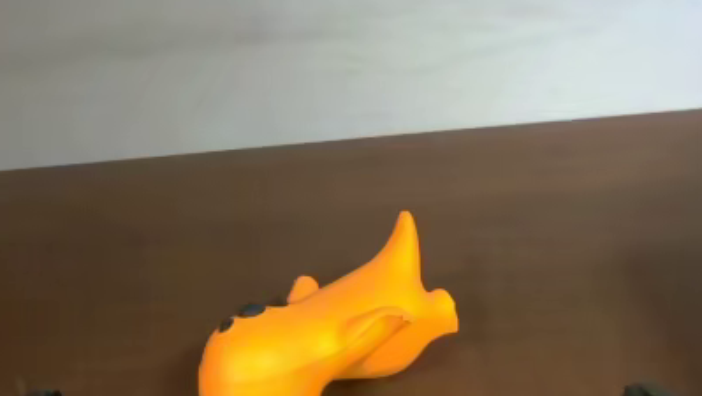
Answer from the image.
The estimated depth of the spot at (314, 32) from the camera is fifty-eight centimetres.
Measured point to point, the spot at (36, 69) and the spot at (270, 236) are thirty-six centimetres apart.
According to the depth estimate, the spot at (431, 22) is fifty-seven centimetres from the camera.
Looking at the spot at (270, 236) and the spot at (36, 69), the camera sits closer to the spot at (270, 236).
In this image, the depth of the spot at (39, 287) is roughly forty-five centimetres.
